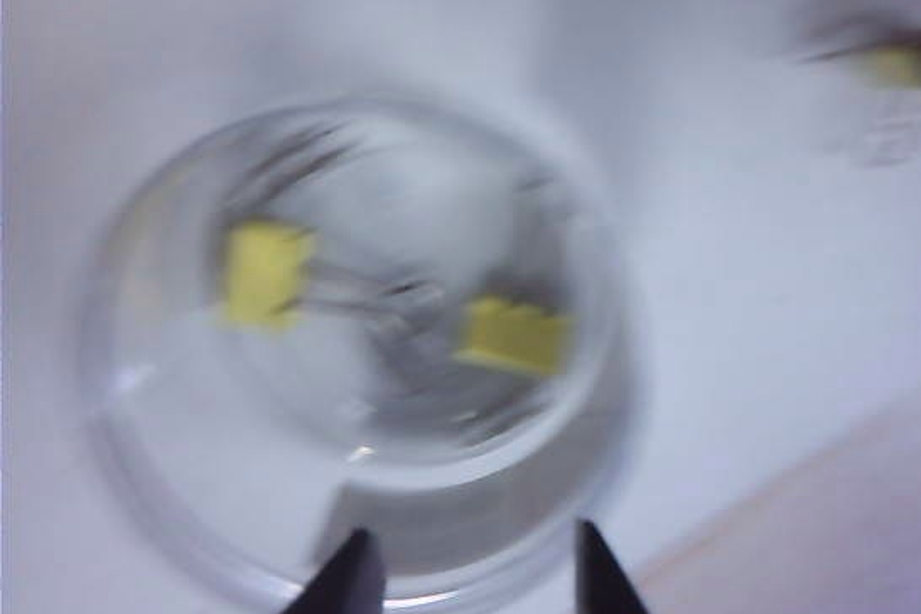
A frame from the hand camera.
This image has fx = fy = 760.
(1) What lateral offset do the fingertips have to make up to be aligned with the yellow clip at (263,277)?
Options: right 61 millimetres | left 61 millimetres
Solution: left 61 millimetres
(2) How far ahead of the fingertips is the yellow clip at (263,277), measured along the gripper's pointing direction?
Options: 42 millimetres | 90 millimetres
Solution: 90 millimetres
